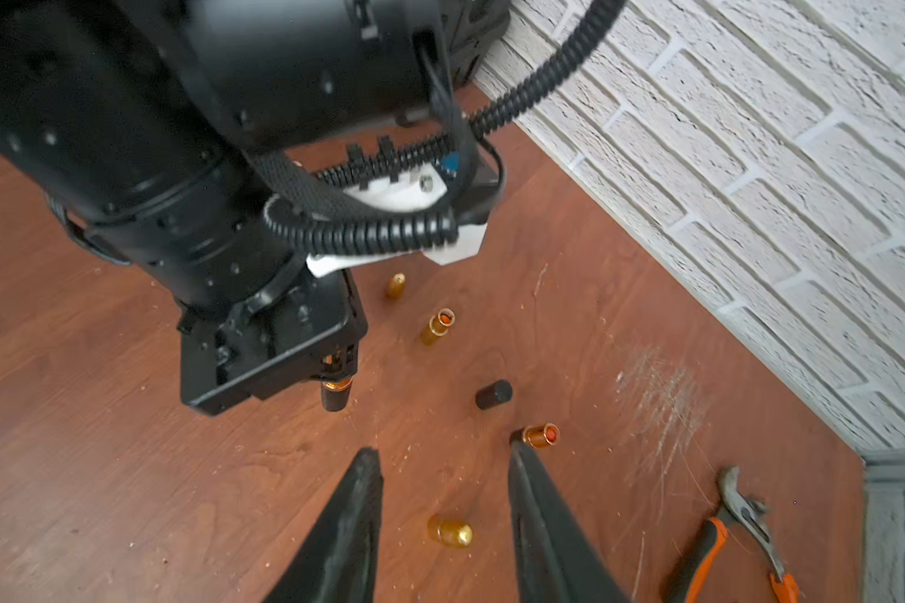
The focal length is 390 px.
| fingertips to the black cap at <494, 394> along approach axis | 21.7 cm |
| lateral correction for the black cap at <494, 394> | Right |
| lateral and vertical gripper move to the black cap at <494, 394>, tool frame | 3.7 cm right and 19.8 cm down |
